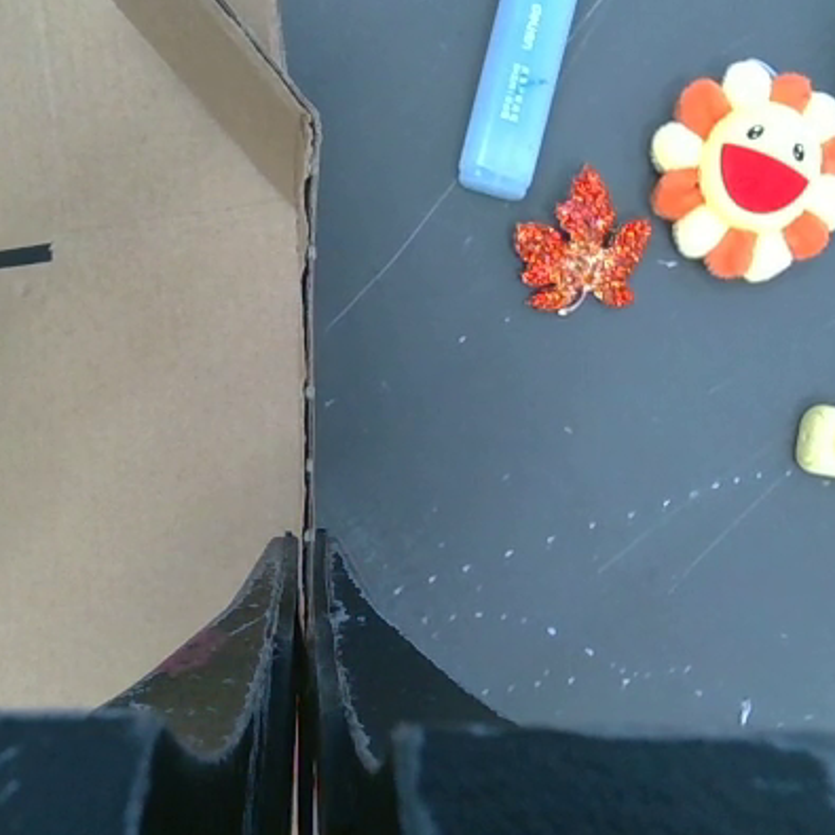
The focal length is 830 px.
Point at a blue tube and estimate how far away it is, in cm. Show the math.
Location: (506, 127)
Edge pixels: (487, 48), (559, 66)
Size in pixels = √((559 − 487)² + (66 − 48)²) = 74 px
Actual size ≈ 2.3 cm
Distance from the camera = focal length × actual size / size in pixels = 830 × 2.3 / 74 = 25.8 cm
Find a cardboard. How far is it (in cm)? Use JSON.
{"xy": [3, 478], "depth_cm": 22.6}
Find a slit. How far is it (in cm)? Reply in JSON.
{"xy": [30, 254], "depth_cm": 22.2}
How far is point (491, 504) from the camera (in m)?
0.271
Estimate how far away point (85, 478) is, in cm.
22.2
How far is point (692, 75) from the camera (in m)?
0.275
